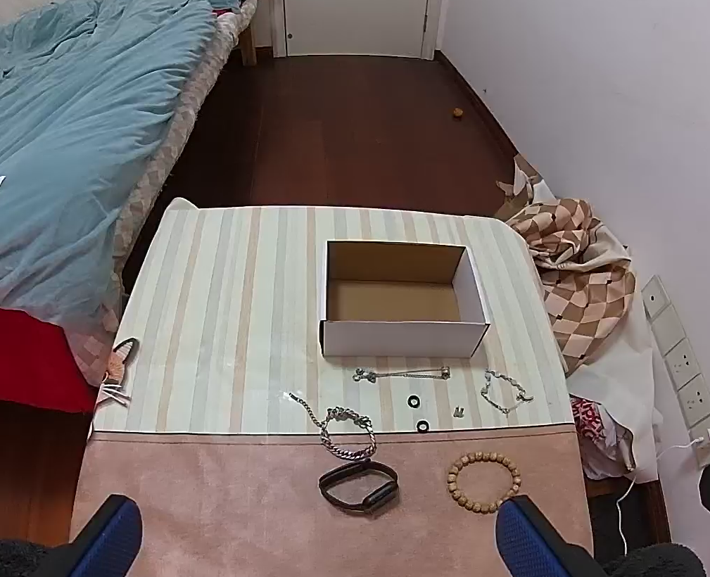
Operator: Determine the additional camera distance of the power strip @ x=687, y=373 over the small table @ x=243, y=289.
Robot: I'd say 0.174 m.
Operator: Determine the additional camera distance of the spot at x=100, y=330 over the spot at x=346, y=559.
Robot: I'd say 0.212 m.
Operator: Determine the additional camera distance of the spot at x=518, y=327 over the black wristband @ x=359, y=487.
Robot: I'd say 0.146 m.
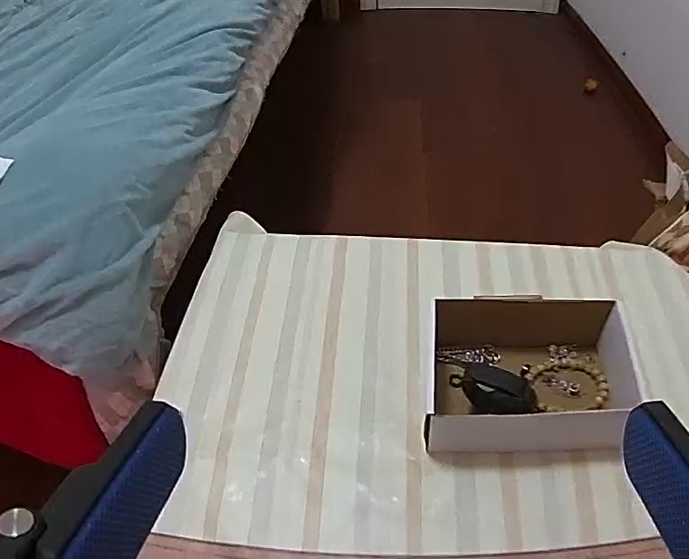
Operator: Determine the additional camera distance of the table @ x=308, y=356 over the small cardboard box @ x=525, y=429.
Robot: I'd say 0.124 m.
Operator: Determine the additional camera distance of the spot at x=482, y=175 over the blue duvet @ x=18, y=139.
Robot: I'd say 0.885 m.
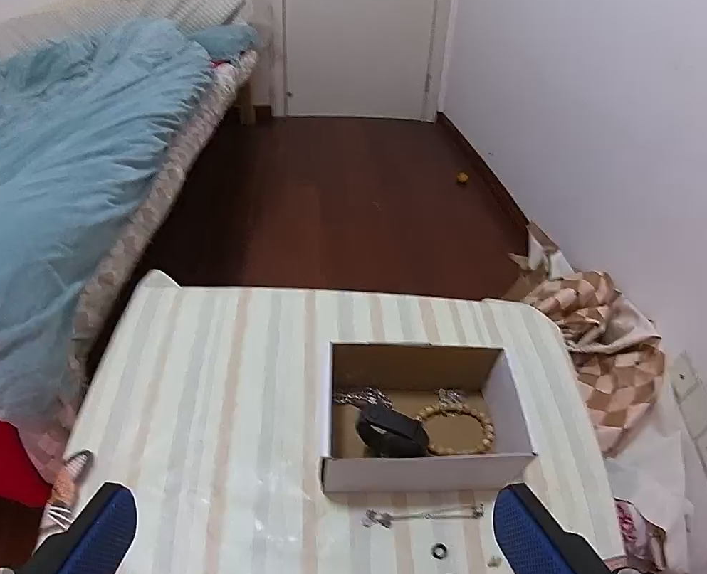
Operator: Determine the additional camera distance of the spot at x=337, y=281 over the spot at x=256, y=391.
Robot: I'd say 0.845 m.
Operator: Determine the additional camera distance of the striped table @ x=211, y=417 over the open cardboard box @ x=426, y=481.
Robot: I'd say 0.058 m.
